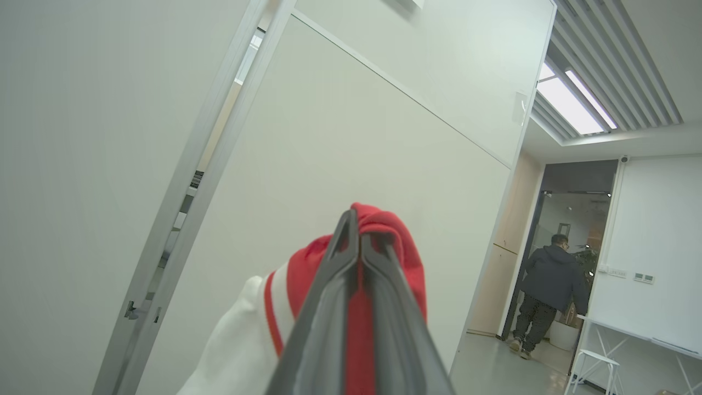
The camera sees the spot at pixel 80,338 at a depth of 19.7 in.
The camera depth at the spot at pixel 120,199 is 20.8 in.
From the spot at pixel 451,156 to the spot at pixel 120,199 it is 37.6 in.
Along the camera's viewing axis, the spot at pixel 158,164 is 22.0 in out.
From the spot at pixel 80,338 to the spot at pixel 184,329 it is 7.2 in.
In the depth comparison of the spot at pixel 306,92 and the spot at pixel 184,329, the closer one is the spot at pixel 184,329.
